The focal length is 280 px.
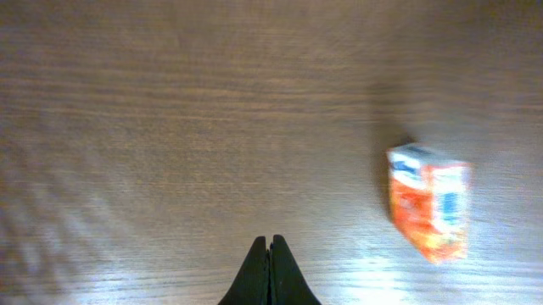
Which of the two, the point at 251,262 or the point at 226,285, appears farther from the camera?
the point at 226,285

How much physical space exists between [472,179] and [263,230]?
0.612ft

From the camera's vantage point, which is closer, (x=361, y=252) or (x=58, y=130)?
(x=58, y=130)

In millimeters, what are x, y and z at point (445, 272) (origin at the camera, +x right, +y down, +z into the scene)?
(166, 115, 262)

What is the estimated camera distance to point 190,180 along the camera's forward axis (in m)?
0.225

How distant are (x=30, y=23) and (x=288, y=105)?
0.189 meters

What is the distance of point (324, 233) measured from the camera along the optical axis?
244 millimetres

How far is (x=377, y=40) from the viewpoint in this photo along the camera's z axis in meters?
0.202

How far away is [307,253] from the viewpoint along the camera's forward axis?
0.249 meters

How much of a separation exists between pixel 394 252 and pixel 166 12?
0.274 m

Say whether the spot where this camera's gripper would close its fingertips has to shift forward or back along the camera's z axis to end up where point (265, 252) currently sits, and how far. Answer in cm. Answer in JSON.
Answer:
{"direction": "back", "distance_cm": 1.7}

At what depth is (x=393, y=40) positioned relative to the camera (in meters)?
0.203

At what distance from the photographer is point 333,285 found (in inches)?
10.24

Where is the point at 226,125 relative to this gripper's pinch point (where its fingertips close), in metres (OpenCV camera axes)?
(-0.035, -0.055, 0.120)

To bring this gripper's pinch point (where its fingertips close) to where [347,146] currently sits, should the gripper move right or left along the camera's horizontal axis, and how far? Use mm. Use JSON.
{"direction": "right", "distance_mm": 62}

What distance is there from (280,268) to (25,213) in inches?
10.30

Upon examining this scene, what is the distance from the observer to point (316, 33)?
0.199m

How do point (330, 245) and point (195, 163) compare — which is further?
point (330, 245)

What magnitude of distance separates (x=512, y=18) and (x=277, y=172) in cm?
21.1

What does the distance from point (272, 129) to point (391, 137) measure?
3.81 inches

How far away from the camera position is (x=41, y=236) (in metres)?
0.233

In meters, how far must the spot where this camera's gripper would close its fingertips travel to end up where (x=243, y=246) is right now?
0.159

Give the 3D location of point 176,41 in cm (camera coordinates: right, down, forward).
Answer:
(-6.9, -8.0, 19.7)

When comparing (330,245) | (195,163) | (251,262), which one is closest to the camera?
(251,262)

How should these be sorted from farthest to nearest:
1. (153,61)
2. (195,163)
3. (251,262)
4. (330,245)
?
(330,245) → (195,163) → (153,61) → (251,262)

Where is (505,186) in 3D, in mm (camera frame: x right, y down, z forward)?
(204, 30, 239)

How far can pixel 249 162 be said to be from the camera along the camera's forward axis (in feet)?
0.733
